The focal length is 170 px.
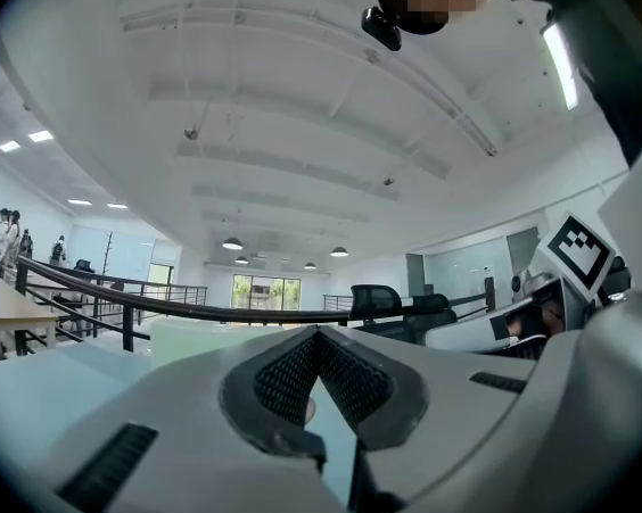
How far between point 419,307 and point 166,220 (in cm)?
493.9

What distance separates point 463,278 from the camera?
4.283m

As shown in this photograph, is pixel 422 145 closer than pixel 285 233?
Yes

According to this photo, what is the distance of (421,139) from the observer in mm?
2416

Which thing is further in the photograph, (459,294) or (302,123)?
(459,294)

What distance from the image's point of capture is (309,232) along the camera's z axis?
626.6 cm

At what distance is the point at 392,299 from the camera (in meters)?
0.928

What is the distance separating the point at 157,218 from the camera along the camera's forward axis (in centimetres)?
272.9

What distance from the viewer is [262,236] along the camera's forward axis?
6.581 m

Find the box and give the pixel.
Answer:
[190, 339]

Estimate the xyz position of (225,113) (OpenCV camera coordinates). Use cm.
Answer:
(-156.5, -234.0, 203.6)

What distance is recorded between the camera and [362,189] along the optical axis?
4128 millimetres

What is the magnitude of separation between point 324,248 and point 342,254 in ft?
7.417

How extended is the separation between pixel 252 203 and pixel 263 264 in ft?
10.729

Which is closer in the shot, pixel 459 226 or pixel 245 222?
pixel 459 226

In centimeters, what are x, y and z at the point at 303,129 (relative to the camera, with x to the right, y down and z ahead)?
(-30.2, -223.3, 253.4)

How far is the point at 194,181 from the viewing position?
3.629 meters

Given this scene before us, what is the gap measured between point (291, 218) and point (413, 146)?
4132mm
